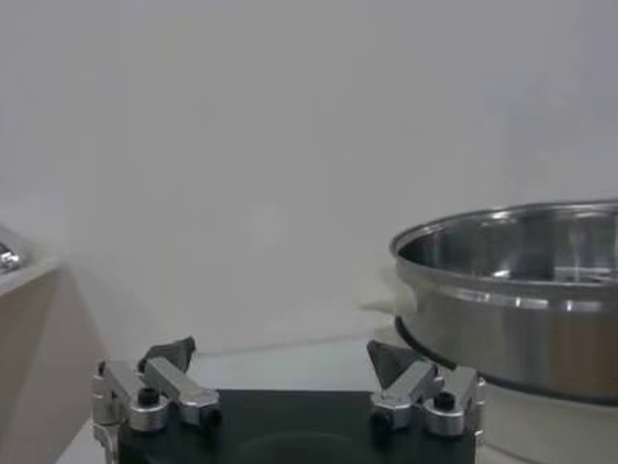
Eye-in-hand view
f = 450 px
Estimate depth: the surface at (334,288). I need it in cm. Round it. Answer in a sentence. The distance from the camera to the surface at (334,288) is 73 centimetres.
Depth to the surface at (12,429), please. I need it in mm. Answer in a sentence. In camera coordinates, the surface at (12,429) has a depth of 760 millimetres.
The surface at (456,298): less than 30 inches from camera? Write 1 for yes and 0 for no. 1
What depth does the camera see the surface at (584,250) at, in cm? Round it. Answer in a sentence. In camera coordinates, the surface at (584,250) has a depth of 49 centimetres.
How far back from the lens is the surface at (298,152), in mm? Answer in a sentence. Seen from the camera, the surface at (298,152) lies at a depth of 697 millimetres.
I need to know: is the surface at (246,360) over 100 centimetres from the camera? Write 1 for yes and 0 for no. 0
